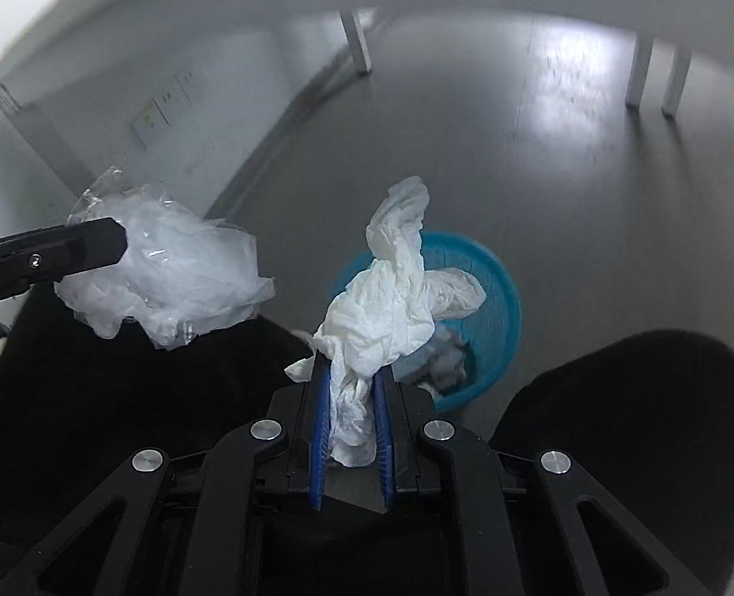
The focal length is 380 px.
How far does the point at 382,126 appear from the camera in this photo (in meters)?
1.107

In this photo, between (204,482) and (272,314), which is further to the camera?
(272,314)

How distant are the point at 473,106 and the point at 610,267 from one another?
2.219 feet

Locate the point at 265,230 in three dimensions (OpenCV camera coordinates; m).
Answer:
(-0.270, -0.178, 0.985)

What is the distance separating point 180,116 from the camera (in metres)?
0.777

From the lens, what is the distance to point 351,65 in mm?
1354

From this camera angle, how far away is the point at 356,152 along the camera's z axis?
1.065 m

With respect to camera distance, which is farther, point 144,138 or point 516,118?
point 516,118

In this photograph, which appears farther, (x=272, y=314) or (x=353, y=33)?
(x=353, y=33)

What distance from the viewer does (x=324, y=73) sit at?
4.144 ft

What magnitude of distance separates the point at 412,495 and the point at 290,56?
4.330ft

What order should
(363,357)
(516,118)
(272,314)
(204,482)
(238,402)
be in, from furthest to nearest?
(516,118) → (272,314) → (238,402) → (363,357) → (204,482)

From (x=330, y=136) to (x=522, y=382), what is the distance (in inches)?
35.95

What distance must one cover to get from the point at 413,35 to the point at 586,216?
1193 mm

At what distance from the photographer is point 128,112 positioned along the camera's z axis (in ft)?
2.108

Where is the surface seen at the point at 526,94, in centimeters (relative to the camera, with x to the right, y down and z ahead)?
(53.8, -66.1, 106.4)

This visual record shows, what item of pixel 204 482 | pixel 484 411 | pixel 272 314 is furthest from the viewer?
pixel 272 314

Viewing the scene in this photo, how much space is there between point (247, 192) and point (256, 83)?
0.337 meters

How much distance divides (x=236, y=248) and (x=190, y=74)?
849 mm

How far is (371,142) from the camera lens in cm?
107.5

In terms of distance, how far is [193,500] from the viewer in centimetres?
6.3

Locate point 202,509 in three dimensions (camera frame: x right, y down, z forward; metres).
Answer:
(-0.029, 0.039, 0.057)

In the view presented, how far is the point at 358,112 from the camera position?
1166 millimetres
